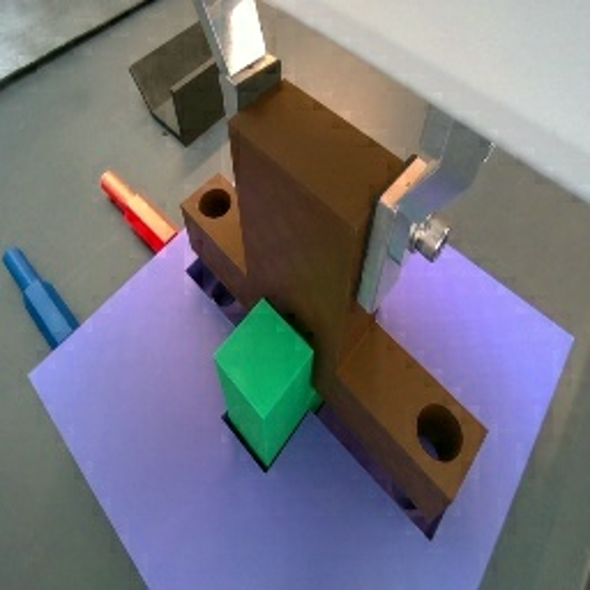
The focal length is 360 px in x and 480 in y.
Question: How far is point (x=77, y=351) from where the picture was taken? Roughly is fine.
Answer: Approx. 21 centimeters

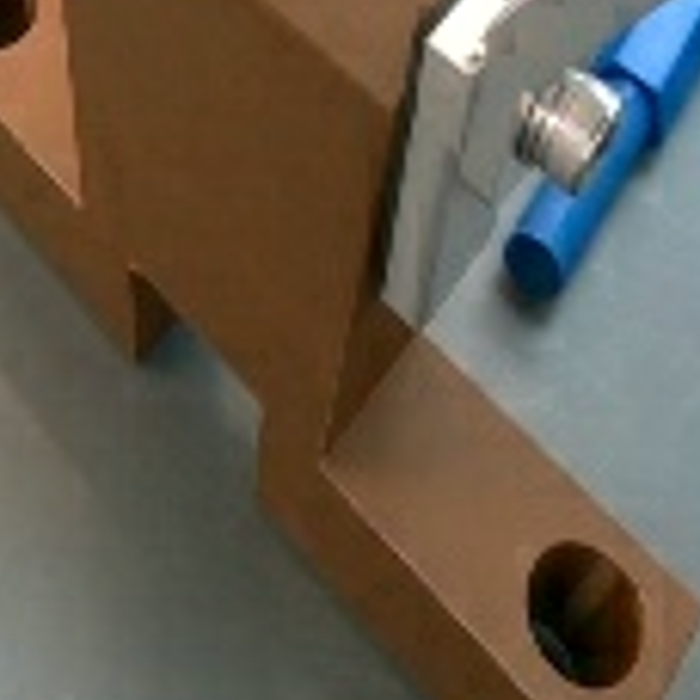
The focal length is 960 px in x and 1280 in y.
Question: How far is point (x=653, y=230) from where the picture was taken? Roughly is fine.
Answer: Approx. 24 centimeters

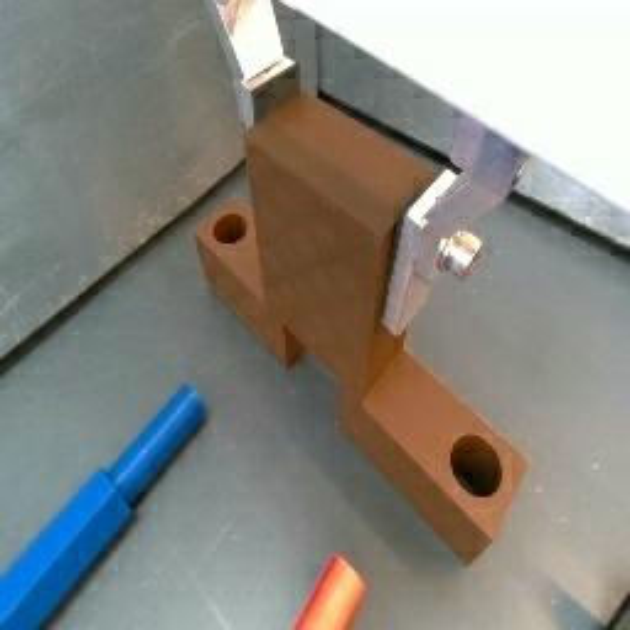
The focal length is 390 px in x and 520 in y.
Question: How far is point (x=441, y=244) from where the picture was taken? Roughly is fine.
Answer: Approx. 11 centimeters

